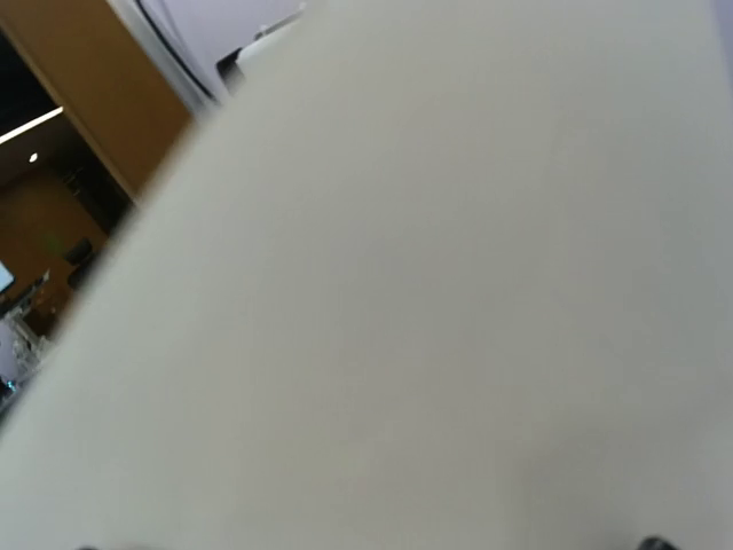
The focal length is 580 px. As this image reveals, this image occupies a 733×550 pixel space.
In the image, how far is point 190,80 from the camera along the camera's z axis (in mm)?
729

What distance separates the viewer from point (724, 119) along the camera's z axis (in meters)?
0.135

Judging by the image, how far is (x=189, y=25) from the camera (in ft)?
2.322

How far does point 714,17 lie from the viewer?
0.133m

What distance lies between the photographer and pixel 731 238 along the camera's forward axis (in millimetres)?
138

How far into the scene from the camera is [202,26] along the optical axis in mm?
706

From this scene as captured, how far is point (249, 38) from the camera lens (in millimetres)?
707

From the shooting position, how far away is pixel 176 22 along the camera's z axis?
2.326 feet
